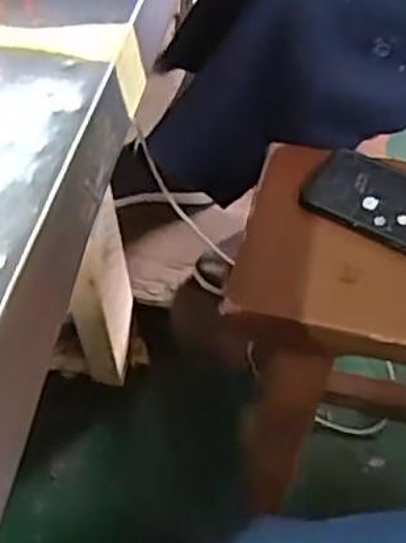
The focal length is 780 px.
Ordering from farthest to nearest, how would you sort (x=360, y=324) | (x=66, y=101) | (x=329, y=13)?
(x=329, y=13) → (x=360, y=324) → (x=66, y=101)

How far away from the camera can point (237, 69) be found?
72.0cm

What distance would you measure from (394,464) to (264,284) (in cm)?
45.3

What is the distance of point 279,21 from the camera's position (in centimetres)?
69.0

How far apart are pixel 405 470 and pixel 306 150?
0.47 meters

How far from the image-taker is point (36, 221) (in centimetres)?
38.9

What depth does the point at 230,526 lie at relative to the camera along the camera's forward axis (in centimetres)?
98.6

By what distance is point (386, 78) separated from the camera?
0.73 metres

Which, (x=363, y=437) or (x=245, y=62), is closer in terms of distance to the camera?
(x=245, y=62)

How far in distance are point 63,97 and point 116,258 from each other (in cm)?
47.6

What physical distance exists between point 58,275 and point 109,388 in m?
0.66

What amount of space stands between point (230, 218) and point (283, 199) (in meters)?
0.37

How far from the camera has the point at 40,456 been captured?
38.65 inches

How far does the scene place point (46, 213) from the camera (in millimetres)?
396

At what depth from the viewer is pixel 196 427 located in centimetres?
105.9

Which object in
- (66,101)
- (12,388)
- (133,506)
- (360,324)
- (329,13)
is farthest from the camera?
(133,506)

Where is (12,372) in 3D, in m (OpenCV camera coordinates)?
(-0.089, 0.047, 0.369)

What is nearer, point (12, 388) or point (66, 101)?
point (12, 388)

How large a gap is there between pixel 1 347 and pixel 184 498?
2.234 ft

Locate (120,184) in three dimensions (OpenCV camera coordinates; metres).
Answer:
(-0.118, -0.124, 1.102)

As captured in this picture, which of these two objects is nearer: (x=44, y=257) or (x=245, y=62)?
(x=44, y=257)

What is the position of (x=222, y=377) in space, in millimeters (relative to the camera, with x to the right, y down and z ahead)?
(26, 142, 1095)

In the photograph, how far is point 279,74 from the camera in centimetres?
72.1
